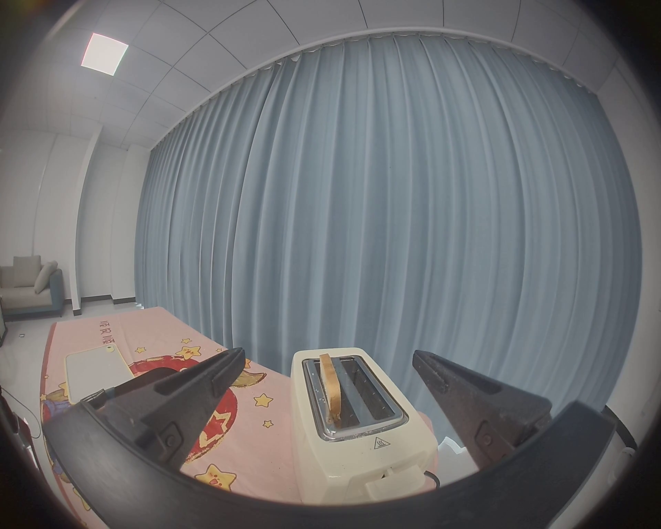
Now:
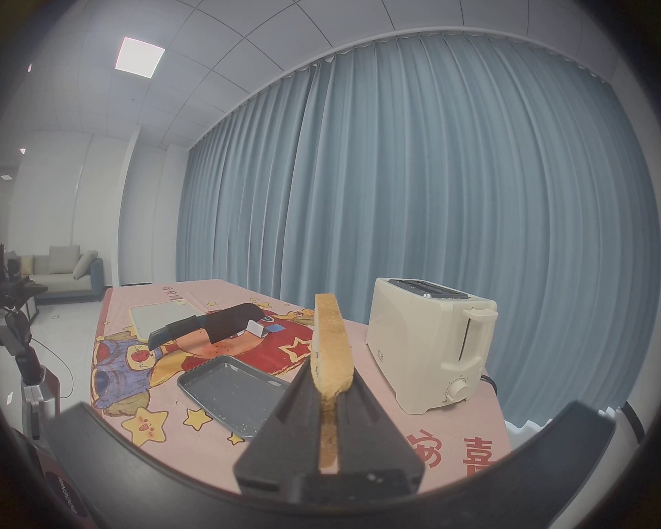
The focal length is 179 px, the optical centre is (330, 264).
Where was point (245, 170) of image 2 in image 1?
[199, 176]
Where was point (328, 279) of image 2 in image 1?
[280, 302]
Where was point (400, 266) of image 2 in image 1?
[356, 291]
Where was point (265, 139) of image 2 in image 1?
[220, 143]
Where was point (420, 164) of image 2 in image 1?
[381, 174]
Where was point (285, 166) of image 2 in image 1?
[236, 174]
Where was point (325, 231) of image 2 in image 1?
[276, 248]
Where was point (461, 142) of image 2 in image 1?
[429, 149]
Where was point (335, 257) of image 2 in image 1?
[285, 279]
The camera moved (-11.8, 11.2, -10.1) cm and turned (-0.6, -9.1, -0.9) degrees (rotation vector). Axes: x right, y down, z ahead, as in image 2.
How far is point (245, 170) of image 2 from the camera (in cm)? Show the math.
In image 1: (199, 176)
Lens distortion: too large to triangulate
Estimated depth ≈ 156.5 cm
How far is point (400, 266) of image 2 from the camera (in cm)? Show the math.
In image 1: (356, 291)
Lens distortion: small
With the camera's turn undone = (356, 291) rotated by (0.6, 9.1, 0.9) degrees = (385, 291)
Disparity in y = 291 − 266 = 25 px
Pixels from centre = 291 − 264 = 27 px
Depth = (focal length × move down − pixels from centre × move ahead) ÷ disparity = (179 × 11.2 − 27 × (-10.1)) ÷ 25 = (2004.8 − (-272.7)) ÷ 25 = 2277.5 ÷ 25 = 91.1 cm
